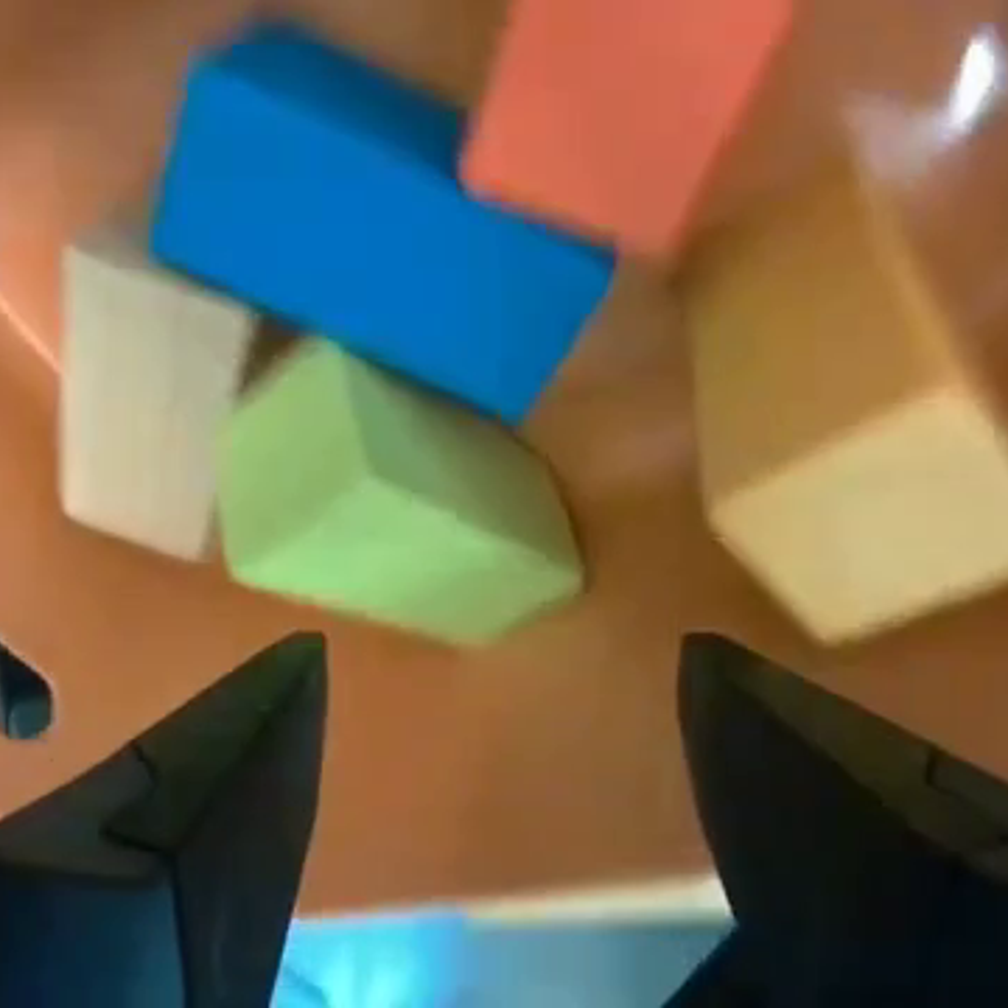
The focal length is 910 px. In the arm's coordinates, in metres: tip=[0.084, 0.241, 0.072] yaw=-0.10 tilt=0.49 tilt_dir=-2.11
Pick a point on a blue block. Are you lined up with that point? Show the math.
Blue block: at (320, 219)
Spot straight below the gripper: (569, 322)
Offset right in the picture ≈ -0.034 m
Offset up in the picture ≈ 0.031 m
Picture right, in the arm's axes = (cos(yaw), sin(yaw)) = (cos(-0.10), sin(-0.10)) = (0.995, -0.100)
Picture up, in the arm's axes = (-sin(yaw), cos(yaw)) = (0.100, 0.995)
Move = offset right × picture right + offset up × picture up = -0.034 × (0.995, -0.100) + 0.031 × (0.100, 0.995) = (-0.031, 0.034) m
New position = tip + move = (0.084, 0.241) + (-0.031, 0.034) = (0.053, 0.275) m
Length of the move = √((-0.031)² + 0.034²) = 0.046 m
Lined up (within 0.02 m)? 0.046 ≥ 0.02, so no
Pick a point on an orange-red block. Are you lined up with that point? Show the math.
Orange-red block: at (625, 79)
Spot straight below the gripper: (569, 322)
Offset right in the picture ≈ 0.004 m
Offset up in the picture ≈ 0.053 m
Picture right, in the arm's axes = (cos(yaw), sin(yaw)) = (cos(-0.10), sin(-0.10)) = (0.995, -0.100)
Picture up, in the arm's axes = (-sin(yaw), cos(yaw)) = (0.100, 0.995)
Move = offset right × picture right + offset up × picture up = 0.004 × (0.995, -0.100) + 0.053 × (0.100, 0.995) = (0.009, 0.052) m
New position = tip + move = (0.084, 0.241) + (0.009, 0.052) = (0.093, 0.293) m
Length of the move = √(0.009² + 0.052²) = 0.053 m
Lined up (within 0.02 m)? 0.053 ≥ 0.02, so no
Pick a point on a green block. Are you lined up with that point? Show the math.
Green block: at (390, 502)
Spot straight below the gripper: (569, 322)
Offset right in the picture ≈ -0.021 m
Offset up in the picture ≈ -0.005 m
Picture right, in the arm's axes = (cos(yaw), sin(yaw)) = (cos(-0.10), sin(-0.10)) = (0.995, -0.100)
Picture up, in the arm's axes = (-sin(yaw), cos(yaw)) = (0.100, 0.995)
Move = offset right × picture right + offset up × picture up = -0.021 × (0.995, -0.100) + (-0.005) × (0.100, 0.995) = (-0.021, -0.003) m
New position = tip + move = (0.084, 0.241) + (-0.021, -0.003) = (0.063, 0.238) m
Length of the move = √((-0.021)² + (-0.003)²) = 0.021 m
Lined up (within 0.02 m)? 0.021 ≥ 0.02, so no
